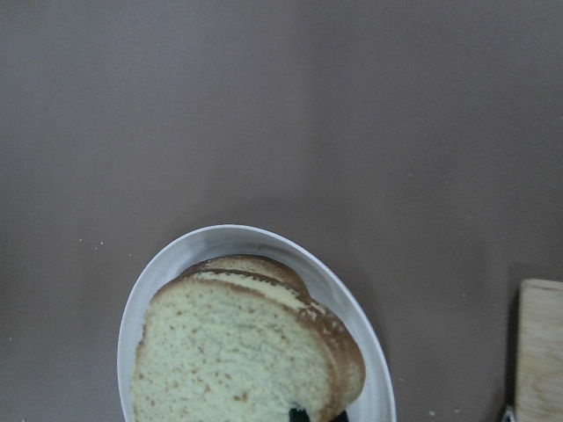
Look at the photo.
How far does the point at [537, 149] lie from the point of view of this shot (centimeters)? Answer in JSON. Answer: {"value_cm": 20.4}
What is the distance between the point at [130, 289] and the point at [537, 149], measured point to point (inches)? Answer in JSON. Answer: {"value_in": 12.1}
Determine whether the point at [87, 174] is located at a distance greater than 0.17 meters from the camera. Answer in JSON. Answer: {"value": true}
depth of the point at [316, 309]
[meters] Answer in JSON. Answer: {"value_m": 0.204}
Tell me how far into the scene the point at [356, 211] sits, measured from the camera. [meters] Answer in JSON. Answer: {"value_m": 0.249}
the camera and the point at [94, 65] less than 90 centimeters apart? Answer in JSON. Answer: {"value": true}
